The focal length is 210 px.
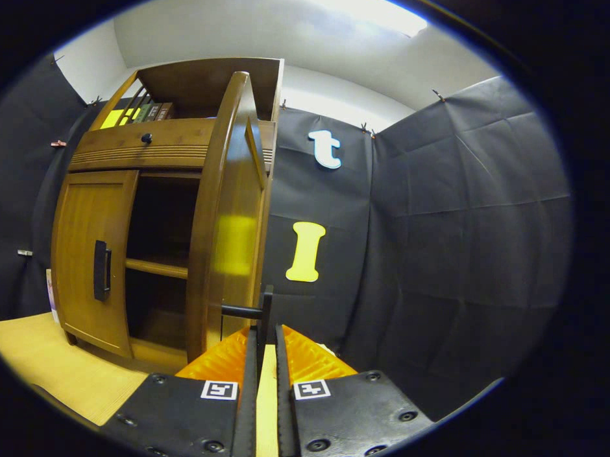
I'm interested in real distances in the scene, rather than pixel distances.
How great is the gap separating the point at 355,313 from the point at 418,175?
2.784 feet

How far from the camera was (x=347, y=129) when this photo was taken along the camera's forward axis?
1.15 m

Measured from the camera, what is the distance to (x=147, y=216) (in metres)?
0.60

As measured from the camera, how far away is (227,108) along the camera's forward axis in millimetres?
138

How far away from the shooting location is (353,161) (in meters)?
1.11

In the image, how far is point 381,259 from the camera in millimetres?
973

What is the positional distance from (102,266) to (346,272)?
101.7 cm

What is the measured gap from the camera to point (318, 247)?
1008 millimetres

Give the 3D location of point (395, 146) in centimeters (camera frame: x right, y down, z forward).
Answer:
(52.2, -50.5, 99.6)

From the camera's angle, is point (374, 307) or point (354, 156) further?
point (354, 156)

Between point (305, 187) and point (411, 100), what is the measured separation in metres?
2.38

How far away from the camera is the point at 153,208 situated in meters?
0.61

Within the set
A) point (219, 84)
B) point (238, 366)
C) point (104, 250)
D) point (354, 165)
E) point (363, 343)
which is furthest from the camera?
point (354, 165)

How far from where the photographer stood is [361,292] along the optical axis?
1034 millimetres

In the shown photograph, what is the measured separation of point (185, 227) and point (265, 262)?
0.41 m

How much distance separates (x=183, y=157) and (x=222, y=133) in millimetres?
270

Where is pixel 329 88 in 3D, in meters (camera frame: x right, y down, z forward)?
(0.319, -1.476, 1.535)

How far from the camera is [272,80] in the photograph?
23.72 inches

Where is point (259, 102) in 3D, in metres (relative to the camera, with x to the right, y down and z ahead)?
(-0.162, -0.622, 0.729)

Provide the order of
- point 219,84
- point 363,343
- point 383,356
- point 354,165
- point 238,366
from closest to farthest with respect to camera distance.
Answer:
point 238,366 < point 219,84 < point 383,356 < point 363,343 < point 354,165

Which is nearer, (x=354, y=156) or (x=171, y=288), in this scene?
(x=171, y=288)

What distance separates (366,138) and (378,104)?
42.62 inches

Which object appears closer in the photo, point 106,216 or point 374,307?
point 106,216
